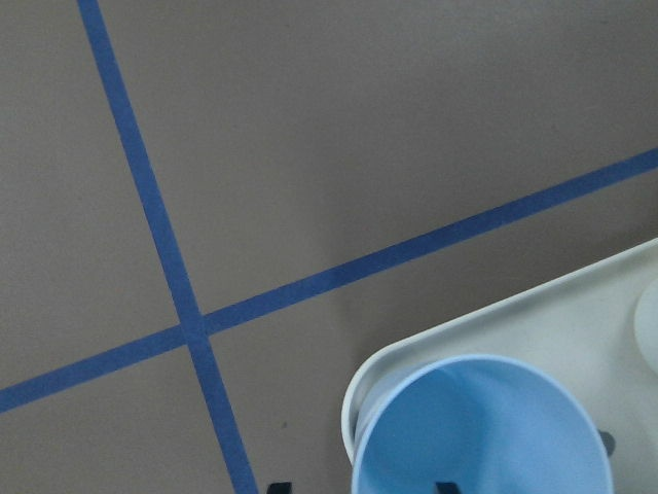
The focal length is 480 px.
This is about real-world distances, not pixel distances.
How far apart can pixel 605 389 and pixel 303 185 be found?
17.4 centimetres

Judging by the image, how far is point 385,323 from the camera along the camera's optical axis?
9.00 inches

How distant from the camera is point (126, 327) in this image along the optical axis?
0.22m

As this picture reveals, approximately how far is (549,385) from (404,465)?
87mm

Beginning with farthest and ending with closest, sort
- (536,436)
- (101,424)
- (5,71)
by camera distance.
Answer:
(5,71) → (101,424) → (536,436)

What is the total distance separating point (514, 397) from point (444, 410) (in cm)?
4.5

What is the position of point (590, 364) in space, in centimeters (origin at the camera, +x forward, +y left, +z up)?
(22.8, -12.5, -5.5)

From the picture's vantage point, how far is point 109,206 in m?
0.23

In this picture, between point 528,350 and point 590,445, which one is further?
point 528,350

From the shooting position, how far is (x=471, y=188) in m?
0.24

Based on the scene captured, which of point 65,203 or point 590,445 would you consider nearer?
point 590,445

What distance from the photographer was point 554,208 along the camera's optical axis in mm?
242

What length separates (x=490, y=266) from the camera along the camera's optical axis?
0.24 m

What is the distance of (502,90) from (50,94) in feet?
0.76

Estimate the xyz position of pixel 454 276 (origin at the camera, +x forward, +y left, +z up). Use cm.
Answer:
(23.4, -6.1, -1.3)

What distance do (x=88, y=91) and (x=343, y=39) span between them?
133mm

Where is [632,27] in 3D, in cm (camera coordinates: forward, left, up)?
(26.2, -16.7, 12.3)

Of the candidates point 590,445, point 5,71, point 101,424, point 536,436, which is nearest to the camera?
point 590,445

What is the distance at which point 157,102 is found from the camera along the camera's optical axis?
0.24m

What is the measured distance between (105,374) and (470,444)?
0.17m

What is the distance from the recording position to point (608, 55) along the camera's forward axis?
0.846ft

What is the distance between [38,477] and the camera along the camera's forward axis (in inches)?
8.29

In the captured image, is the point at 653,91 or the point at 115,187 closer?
the point at 115,187
